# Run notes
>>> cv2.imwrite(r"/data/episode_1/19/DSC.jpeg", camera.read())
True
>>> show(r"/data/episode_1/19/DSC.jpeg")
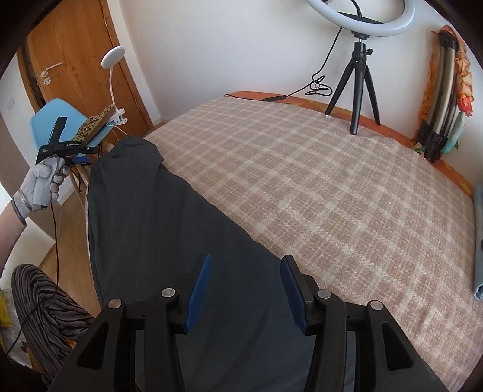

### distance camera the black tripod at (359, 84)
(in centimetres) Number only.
24.5

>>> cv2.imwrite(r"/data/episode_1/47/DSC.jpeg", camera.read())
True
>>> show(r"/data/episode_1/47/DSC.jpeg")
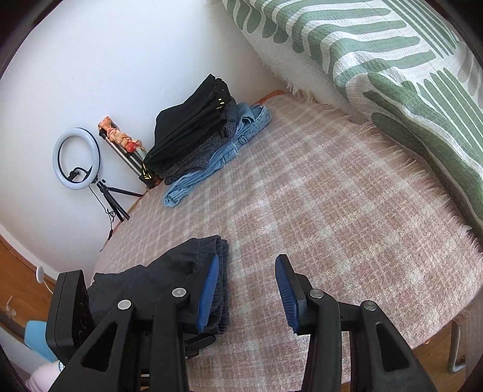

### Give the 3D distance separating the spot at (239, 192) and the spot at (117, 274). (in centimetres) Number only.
39.2

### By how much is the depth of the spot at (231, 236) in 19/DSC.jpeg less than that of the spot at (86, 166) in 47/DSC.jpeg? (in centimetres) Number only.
36.1

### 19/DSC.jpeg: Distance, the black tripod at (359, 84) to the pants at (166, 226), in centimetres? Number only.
41.7

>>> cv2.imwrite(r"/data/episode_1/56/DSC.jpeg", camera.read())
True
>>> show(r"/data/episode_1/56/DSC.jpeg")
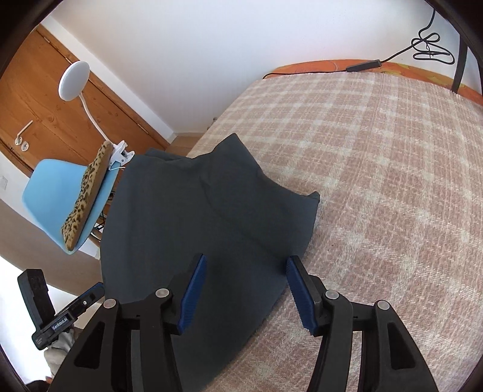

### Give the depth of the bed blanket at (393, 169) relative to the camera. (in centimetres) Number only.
11.4

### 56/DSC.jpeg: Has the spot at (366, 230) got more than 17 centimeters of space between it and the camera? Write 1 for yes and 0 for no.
0

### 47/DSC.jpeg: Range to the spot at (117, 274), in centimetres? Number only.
38.2

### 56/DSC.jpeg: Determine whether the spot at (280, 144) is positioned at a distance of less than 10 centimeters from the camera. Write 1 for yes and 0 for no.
0

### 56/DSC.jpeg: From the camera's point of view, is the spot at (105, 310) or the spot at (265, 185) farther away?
spot at (265, 185)

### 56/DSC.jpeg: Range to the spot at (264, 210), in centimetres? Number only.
13.2

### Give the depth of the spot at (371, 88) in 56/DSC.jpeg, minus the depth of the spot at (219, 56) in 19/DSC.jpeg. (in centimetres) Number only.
-38.1

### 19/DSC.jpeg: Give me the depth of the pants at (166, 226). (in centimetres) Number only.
22.1

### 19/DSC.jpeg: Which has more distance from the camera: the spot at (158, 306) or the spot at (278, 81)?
spot at (278, 81)

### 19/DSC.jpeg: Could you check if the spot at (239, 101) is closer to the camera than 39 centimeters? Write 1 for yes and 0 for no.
0

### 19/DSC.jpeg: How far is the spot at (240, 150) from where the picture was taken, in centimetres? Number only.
31.7

